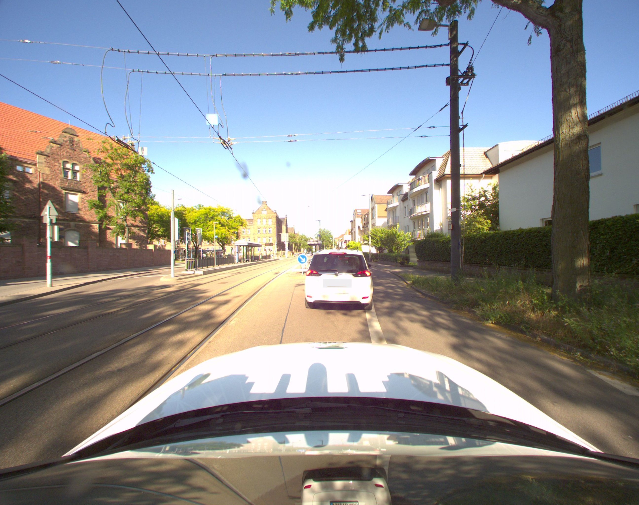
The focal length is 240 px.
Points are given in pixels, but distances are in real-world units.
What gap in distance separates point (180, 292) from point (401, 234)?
2486 cm

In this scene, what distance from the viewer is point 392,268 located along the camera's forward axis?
21.2 meters

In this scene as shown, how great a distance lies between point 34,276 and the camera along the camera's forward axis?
15.7 meters

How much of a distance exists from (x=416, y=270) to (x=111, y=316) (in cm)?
1635

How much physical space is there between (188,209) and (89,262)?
3794 centimetres

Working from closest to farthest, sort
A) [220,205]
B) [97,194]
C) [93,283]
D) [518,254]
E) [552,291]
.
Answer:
[552,291]
[518,254]
[93,283]
[97,194]
[220,205]

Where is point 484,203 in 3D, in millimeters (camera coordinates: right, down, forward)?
(12263, -3586, 18260)

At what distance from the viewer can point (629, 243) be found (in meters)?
6.08

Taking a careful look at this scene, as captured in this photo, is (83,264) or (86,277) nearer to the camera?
(86,277)

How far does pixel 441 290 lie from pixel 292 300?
502 cm

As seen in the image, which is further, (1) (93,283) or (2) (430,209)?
(2) (430,209)

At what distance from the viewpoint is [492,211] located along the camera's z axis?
17496 millimetres

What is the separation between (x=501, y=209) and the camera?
662 inches

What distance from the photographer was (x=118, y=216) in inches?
1186

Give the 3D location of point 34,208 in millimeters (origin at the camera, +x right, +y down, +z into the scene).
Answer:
(-34218, -4954, 28244)

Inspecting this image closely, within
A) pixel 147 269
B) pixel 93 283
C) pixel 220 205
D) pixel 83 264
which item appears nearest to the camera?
pixel 93 283

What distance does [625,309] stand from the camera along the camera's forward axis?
12.6 feet

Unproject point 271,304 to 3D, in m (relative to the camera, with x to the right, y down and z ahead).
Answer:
(-1.59, 1.57, 7.19)

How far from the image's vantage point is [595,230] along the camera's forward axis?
6.87 meters

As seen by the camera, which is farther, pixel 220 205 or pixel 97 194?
pixel 220 205

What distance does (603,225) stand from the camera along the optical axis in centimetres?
669

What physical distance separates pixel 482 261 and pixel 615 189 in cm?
600

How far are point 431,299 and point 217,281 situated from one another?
11.1 m
